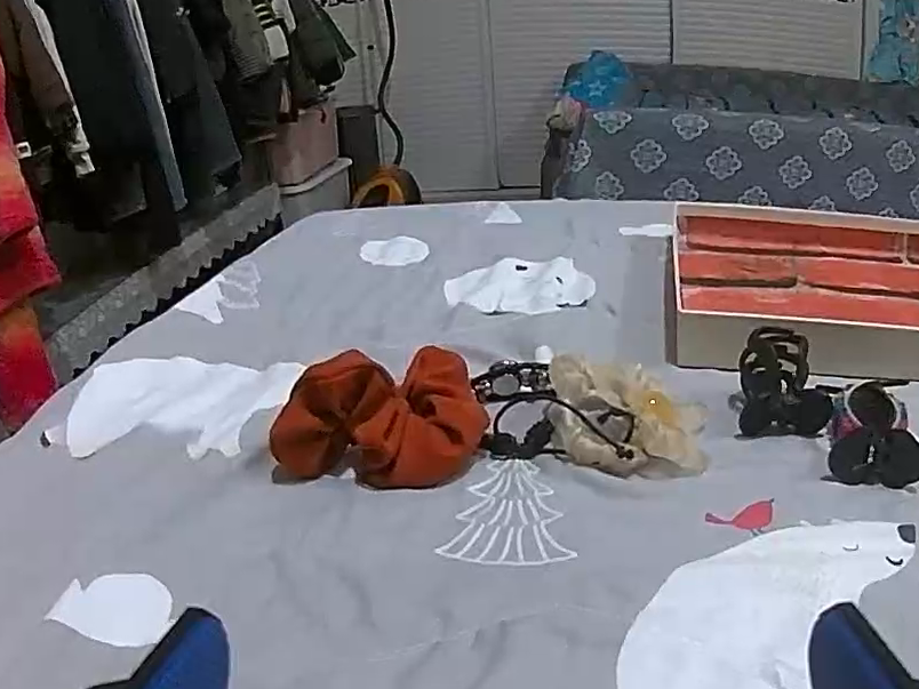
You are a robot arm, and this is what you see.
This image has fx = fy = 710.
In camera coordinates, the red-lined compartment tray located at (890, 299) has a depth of 46.7 cm.
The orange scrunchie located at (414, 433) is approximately 5.5 cm in width.
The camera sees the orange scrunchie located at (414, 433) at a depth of 31.0 cm.
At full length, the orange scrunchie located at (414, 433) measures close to 9.7 cm.
